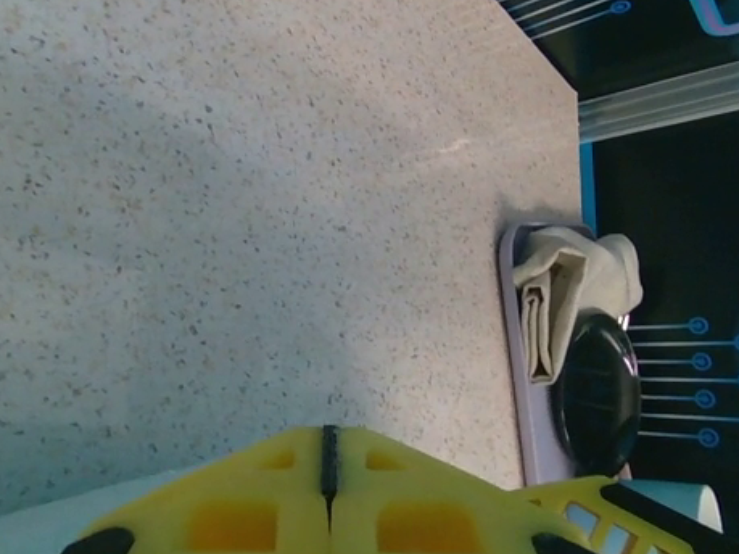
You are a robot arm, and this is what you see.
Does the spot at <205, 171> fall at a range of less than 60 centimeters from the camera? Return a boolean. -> True
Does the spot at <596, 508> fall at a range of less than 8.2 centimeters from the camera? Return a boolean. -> False
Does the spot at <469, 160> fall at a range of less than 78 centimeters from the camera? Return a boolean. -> True
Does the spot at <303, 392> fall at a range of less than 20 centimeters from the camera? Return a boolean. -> False
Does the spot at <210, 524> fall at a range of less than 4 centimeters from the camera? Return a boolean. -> False
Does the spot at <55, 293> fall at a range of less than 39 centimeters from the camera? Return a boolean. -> True
